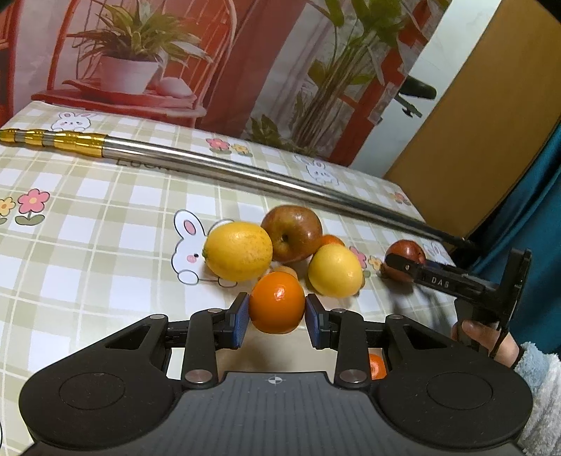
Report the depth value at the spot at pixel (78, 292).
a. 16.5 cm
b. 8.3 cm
a

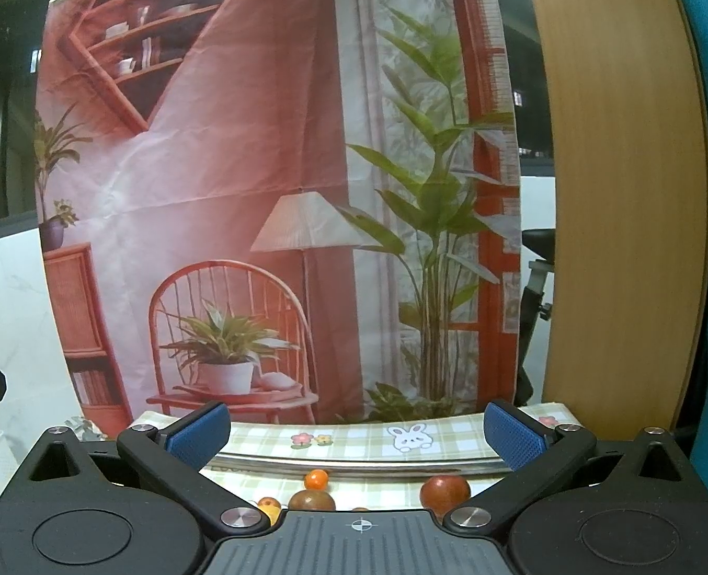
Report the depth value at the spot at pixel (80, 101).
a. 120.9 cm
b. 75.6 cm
b

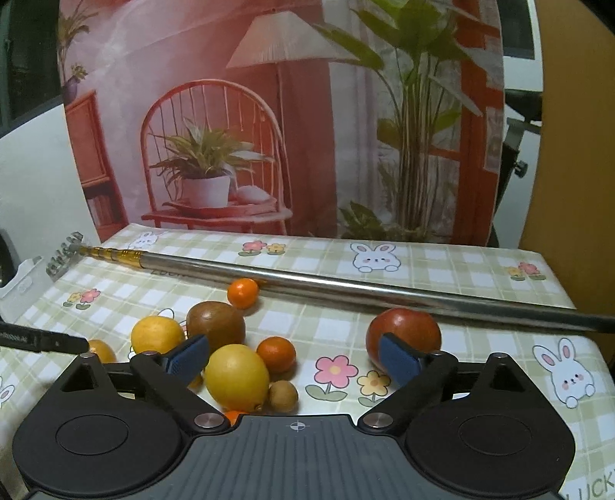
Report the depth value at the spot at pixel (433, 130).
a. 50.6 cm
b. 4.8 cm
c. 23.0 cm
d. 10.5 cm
a

